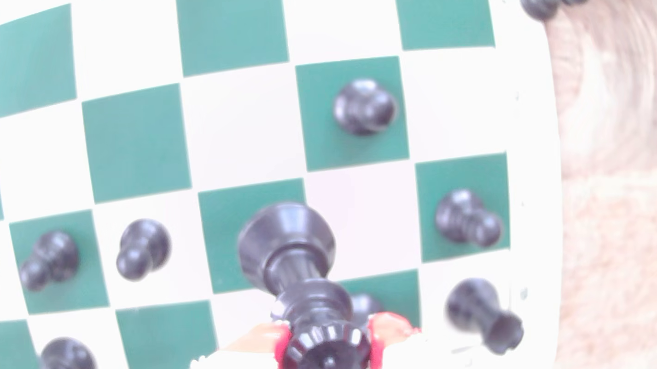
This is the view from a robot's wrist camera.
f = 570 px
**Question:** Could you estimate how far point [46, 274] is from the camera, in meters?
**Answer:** Point [46, 274] sits about 0.16m away.

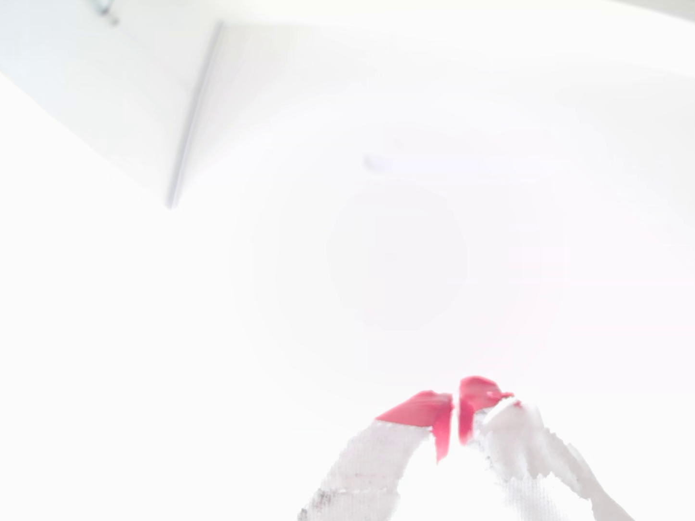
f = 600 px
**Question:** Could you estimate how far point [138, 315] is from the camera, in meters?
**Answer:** Point [138, 315] sits about 0.34m away.

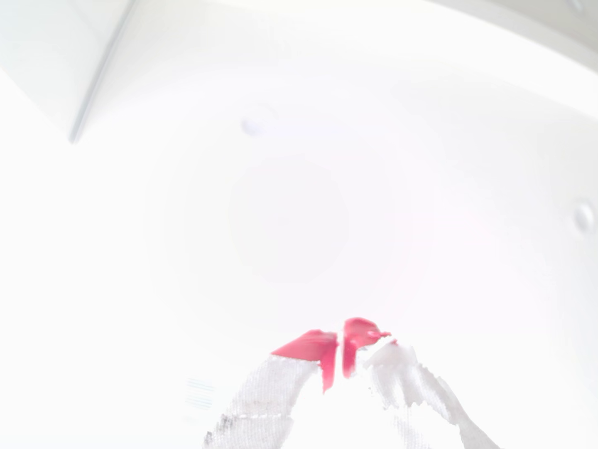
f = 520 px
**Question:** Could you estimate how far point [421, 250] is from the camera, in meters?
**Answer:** Point [421, 250] sits about 0.33m away.

